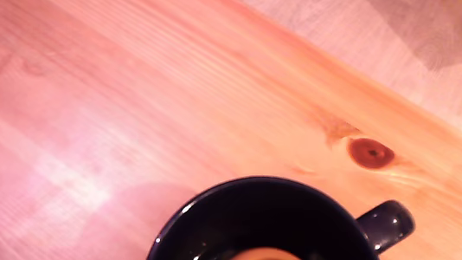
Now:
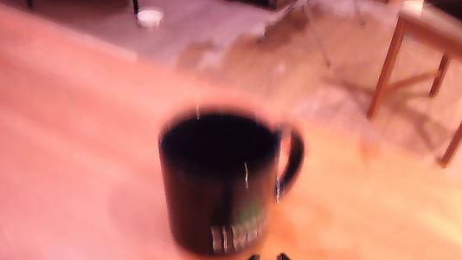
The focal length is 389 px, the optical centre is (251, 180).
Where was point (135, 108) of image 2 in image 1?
[115, 49]
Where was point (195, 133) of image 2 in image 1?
[211, 221]
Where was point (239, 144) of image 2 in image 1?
[289, 227]
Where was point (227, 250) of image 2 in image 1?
out of view
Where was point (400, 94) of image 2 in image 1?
out of view
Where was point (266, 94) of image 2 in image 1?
out of view
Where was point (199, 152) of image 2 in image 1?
[216, 232]
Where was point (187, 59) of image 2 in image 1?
out of view
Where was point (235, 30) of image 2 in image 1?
out of view
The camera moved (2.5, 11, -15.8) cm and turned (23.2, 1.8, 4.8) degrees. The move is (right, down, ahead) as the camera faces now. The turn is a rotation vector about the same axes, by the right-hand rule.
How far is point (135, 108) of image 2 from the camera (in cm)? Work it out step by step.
Match in image 1: (115, 49)
Lens distortion: small
Corrected for the turn = (115, 49) rotated by (-23.2, -1.8, -4.8) degrees = (104, 222)
Disparity in y = 222 - 108 = 114 px
Pixels from centre = 222 - 180 = 42 px
Depth = (focal length * move down - pixels from centre * move ahead) / disparity = (389 * 11 - 42 * (-15.8)) / 114 = (4279 - (-663.6)) / 114 = 4942.6 / 114 = 43.4 cm
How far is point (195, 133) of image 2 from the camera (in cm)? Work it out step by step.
Match in image 1: (211, 221)
Lens distortion: small
Corrected for the turn = (211, 221) rotated by (-23.2, -1.8, -4.8) degrees = (203, 402)
Disparity in y = 402 - 133 = 269 px
Pixels from centre = 402 - 180 = 222 px
Depth = (focal length * move down - pixels from centre * move ahead) / disparity = (389 * 11 - 222 * (-15.8)) / 269 = (4279 - (-3507.6)) / 269 = 7786.6 / 269 = 28.9 cm
